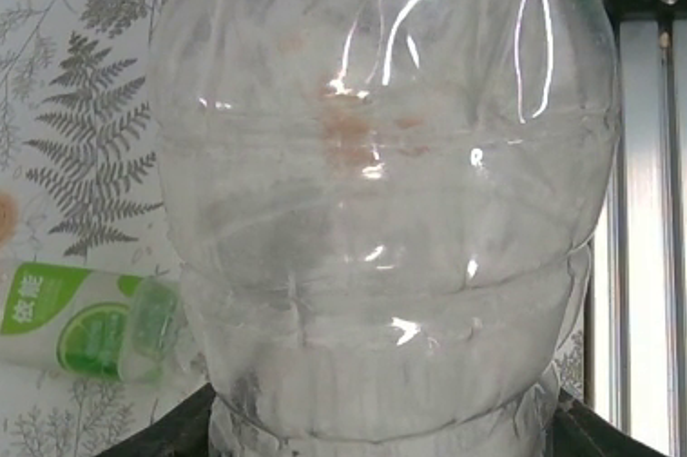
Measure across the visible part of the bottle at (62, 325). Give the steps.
True size: about 5.4 cm
Opposite edges: (57, 368), (70, 267)
Size in pixels = sqrt((70 - 57)^2 + (368 - 267)^2) = 102 px
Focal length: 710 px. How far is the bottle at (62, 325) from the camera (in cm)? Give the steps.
Distance = focal length * true size / size in pixels = 710 * 5.4 / 102 = 37.6 cm
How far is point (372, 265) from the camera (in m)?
0.072
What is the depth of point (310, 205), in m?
0.072
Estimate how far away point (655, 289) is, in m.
0.385
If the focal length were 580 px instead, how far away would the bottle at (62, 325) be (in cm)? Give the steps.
Distance = focal length * true size / size in pixels = 580 * 5.4 / 102 = 30.7 cm
